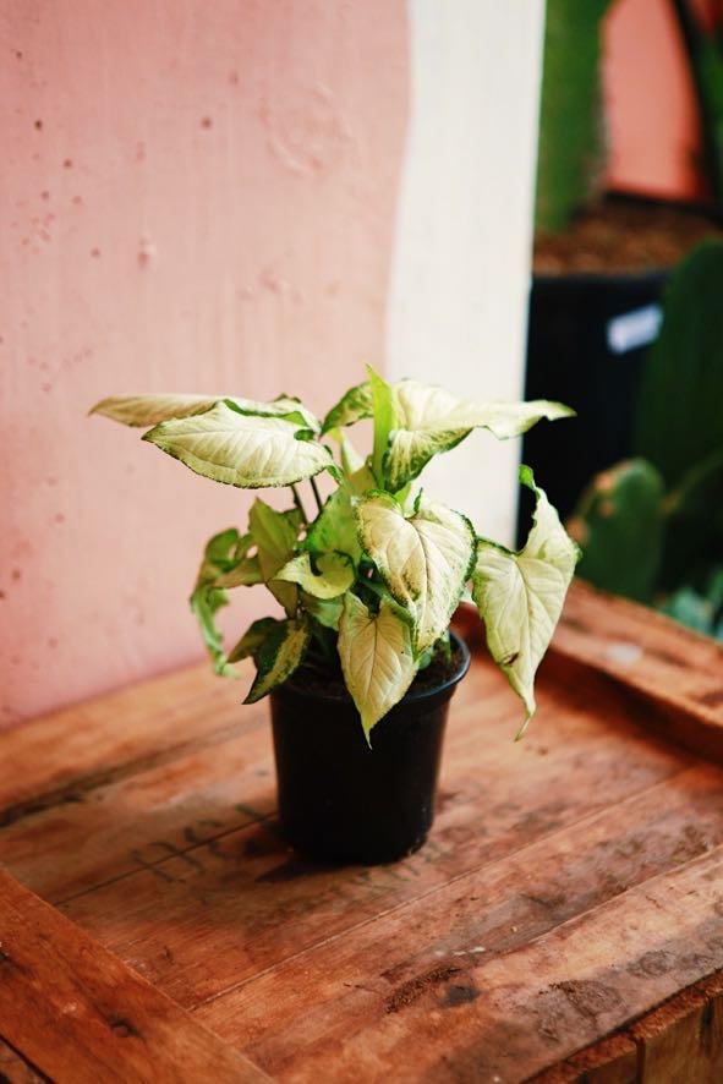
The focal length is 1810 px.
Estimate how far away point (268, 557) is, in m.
1.044
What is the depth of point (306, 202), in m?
1.231
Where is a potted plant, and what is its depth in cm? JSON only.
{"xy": [361, 593], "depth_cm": 102.2}
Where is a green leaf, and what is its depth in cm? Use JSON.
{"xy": [524, 596], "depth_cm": 98.8}
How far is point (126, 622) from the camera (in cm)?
124.7
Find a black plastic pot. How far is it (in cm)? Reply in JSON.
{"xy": [359, 775], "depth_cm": 104.3}
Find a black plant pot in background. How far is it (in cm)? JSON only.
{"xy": [585, 373], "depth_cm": 186.4}
